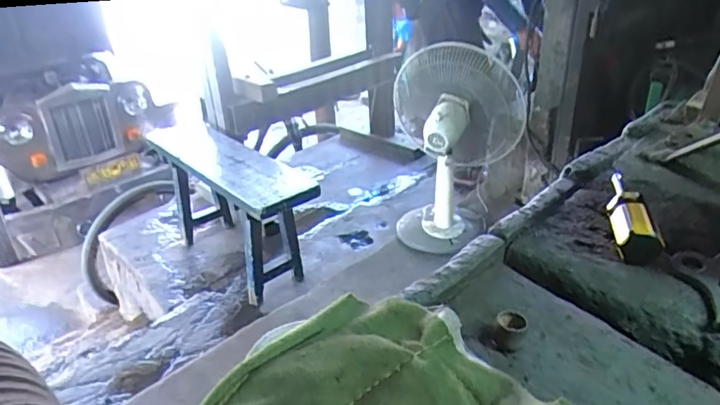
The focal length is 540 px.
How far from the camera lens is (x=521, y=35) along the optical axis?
191.9 cm

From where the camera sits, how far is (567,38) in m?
1.583

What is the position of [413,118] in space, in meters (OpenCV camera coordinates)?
(0.274, -0.426, 2.769)

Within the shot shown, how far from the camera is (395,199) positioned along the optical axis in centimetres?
248.5

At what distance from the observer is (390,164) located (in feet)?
9.530

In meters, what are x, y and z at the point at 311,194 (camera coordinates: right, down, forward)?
(-0.160, -0.026, 1.781)

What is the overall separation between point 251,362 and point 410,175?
2.436 metres

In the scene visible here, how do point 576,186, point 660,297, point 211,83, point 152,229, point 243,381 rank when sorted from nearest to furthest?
1. point 243,381
2. point 660,297
3. point 576,186
4. point 211,83
5. point 152,229

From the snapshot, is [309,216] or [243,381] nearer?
[243,381]

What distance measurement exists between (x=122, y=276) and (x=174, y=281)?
40.7cm

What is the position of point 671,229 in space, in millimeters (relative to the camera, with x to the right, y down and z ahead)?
(183, 16, 318)

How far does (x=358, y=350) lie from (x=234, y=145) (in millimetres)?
1873

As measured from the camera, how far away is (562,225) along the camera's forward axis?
1.080 feet

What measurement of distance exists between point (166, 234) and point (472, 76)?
5.229 feet

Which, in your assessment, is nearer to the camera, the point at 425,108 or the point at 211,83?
the point at 211,83

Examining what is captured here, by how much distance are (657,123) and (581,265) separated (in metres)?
0.201

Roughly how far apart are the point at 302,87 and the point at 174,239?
2.959ft

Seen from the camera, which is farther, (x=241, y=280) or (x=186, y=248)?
(x=186, y=248)

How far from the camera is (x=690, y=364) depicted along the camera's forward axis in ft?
0.862

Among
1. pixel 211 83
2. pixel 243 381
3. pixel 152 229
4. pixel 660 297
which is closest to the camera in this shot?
pixel 243 381

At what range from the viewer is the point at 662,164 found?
37.3cm

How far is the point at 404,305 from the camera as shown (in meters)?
0.255

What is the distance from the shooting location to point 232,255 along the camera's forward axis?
2.215 m
